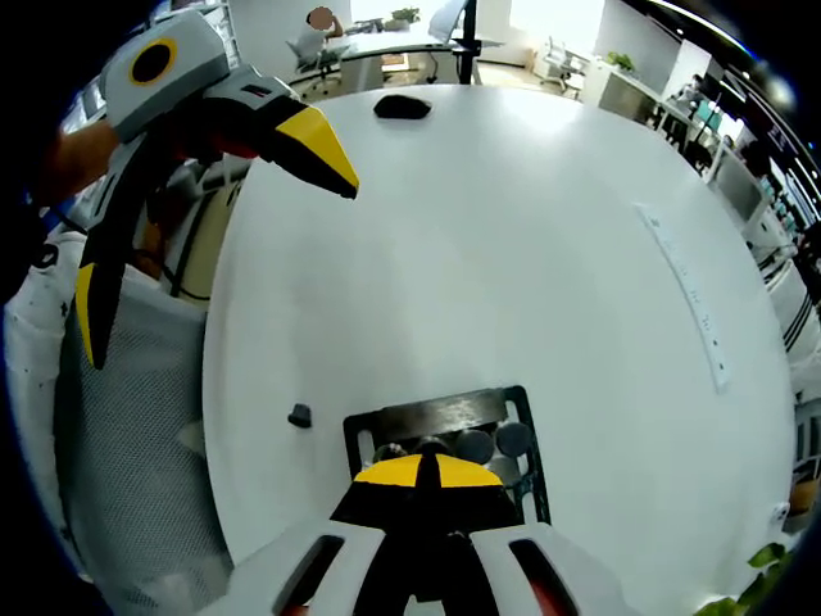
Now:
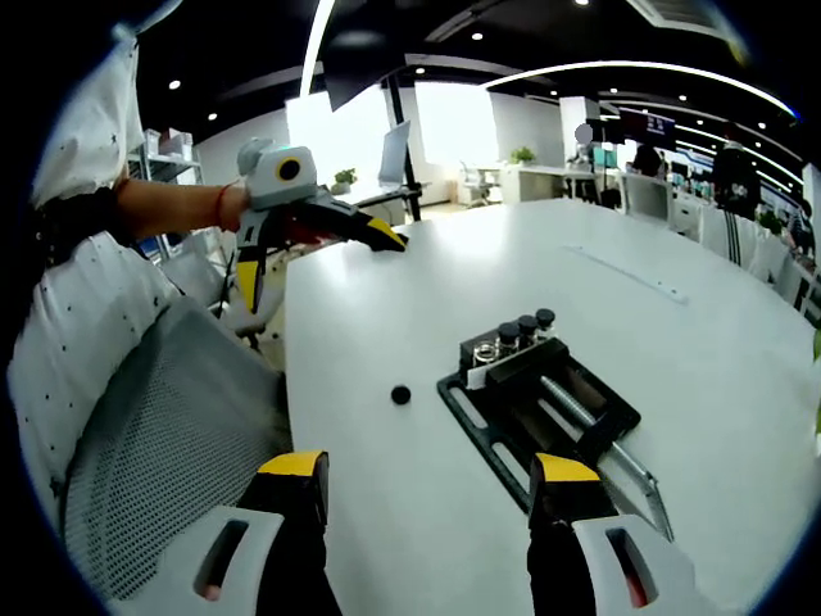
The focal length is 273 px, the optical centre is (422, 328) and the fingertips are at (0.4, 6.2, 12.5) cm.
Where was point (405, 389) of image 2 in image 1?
[307, 413]
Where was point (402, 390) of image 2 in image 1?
[303, 413]
